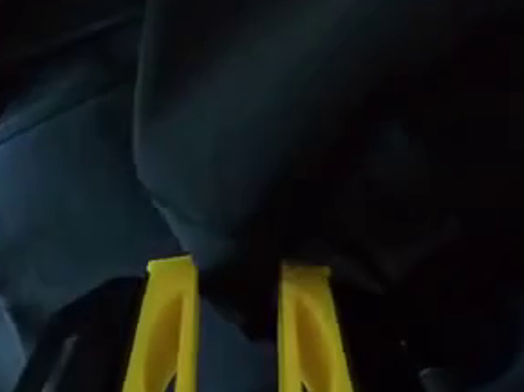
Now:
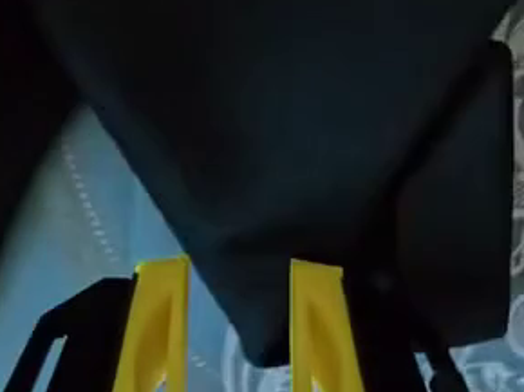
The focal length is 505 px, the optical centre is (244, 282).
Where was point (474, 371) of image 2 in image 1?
out of view
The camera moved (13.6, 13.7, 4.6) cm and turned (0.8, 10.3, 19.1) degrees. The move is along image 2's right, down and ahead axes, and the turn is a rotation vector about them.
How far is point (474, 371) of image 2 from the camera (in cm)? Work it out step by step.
Same point in image 1: out of view, so can't triangulate
Depth by eye: about 22.5 cm
